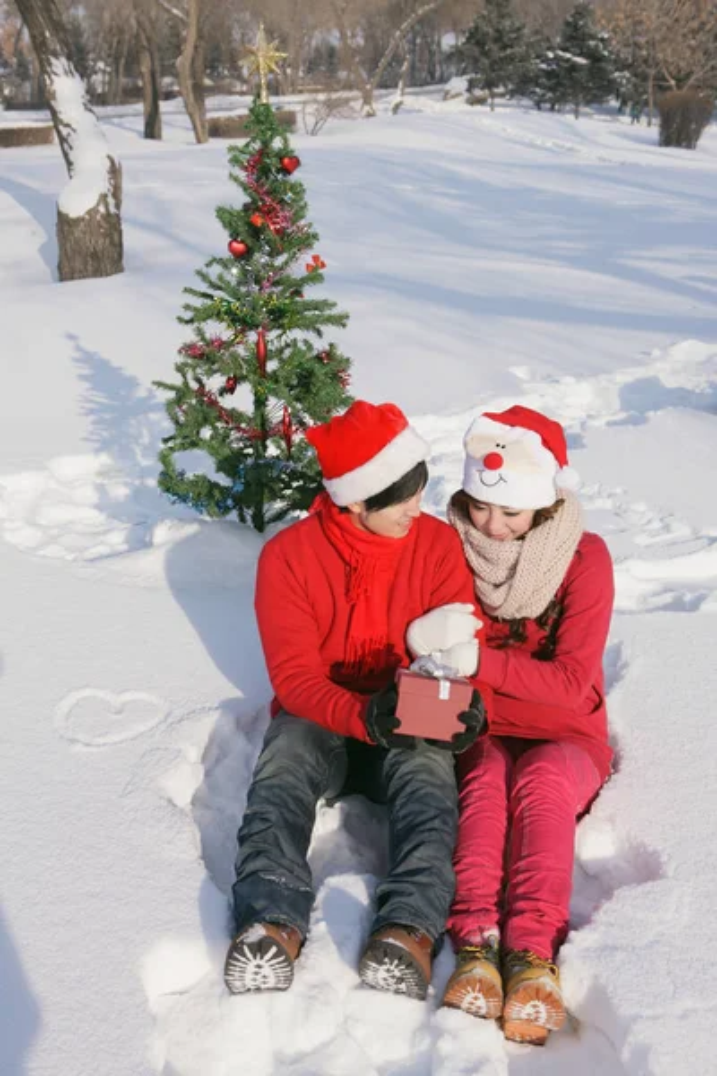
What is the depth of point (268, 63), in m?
3.81
